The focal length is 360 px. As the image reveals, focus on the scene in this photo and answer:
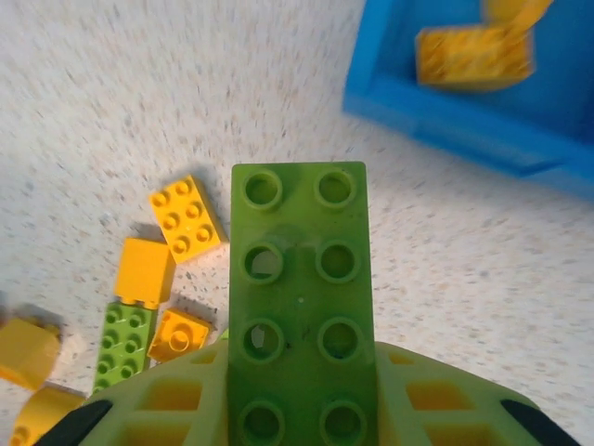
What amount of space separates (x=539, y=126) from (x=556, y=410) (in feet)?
0.56

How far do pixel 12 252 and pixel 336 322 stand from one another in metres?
0.28

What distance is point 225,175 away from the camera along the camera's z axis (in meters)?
0.25

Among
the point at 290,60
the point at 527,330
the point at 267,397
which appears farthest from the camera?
the point at 290,60

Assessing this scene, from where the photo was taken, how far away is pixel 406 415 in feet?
0.19

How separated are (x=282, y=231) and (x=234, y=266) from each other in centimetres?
1.3

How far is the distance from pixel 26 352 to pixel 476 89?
329mm

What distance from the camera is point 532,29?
230mm

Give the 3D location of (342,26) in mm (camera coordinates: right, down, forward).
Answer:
(30, -137, 247)

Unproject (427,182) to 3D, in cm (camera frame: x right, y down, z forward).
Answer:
(8.3, -2.8, 23.2)

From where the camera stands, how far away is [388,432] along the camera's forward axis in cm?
5.4

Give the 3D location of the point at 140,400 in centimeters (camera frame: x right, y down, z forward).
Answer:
(-2.8, 3.0, 6.3)

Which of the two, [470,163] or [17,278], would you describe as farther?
[17,278]

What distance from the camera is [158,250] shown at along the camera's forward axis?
0.755ft

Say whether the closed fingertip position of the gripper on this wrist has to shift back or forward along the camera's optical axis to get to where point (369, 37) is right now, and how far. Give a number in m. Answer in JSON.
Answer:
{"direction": "forward", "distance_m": 0.069}

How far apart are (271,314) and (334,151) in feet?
0.58

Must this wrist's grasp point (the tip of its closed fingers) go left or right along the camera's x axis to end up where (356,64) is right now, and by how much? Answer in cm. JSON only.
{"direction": "right", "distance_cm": 2.7}

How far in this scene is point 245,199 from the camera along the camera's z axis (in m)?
0.08

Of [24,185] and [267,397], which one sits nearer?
[267,397]

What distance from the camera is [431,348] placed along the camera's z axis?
0.22 metres

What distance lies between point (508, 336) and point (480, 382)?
182mm

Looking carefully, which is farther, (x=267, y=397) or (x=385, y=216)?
(x=385, y=216)

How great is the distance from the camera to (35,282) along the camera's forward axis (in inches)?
9.97

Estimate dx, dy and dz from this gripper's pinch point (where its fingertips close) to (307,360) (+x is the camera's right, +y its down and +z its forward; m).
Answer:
(0.001, -0.006, -0.016)

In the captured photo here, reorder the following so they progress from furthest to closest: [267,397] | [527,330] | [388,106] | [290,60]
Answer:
[290,60] → [527,330] → [388,106] → [267,397]

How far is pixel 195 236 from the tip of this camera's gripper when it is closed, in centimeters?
14.7

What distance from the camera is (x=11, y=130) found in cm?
26.5
